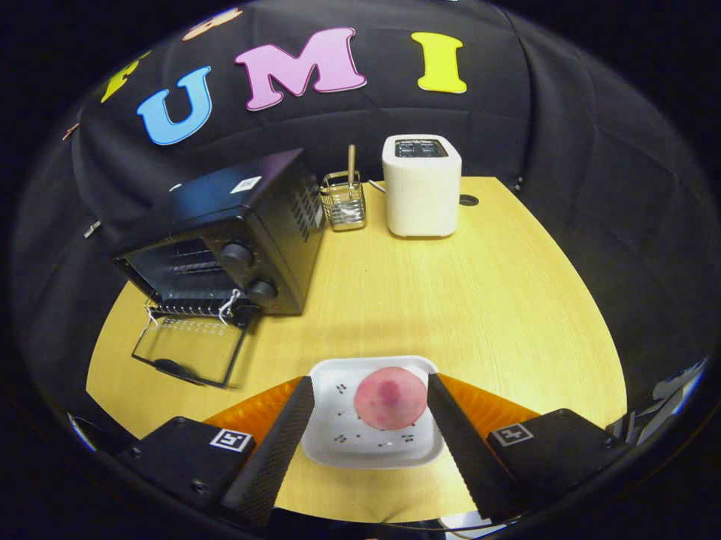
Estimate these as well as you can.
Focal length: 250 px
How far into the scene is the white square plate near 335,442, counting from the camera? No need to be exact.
20 centimetres
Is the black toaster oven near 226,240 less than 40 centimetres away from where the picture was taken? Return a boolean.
True
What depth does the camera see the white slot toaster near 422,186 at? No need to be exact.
34 centimetres
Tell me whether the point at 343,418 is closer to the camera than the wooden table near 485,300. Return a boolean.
True
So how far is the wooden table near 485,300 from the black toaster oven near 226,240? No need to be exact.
33 centimetres
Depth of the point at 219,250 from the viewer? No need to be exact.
25 centimetres
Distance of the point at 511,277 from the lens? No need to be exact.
32 centimetres
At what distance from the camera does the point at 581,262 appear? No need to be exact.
60 centimetres
